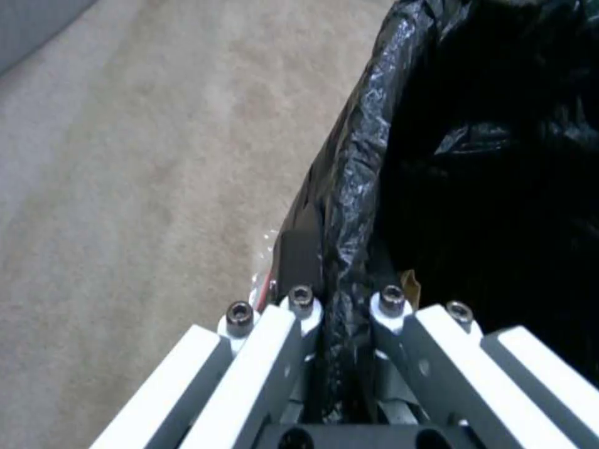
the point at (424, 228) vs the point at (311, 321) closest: the point at (311, 321)
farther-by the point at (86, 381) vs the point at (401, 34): 9.2 inches
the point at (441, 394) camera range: 2.8 inches
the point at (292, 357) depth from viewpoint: 3.2 inches
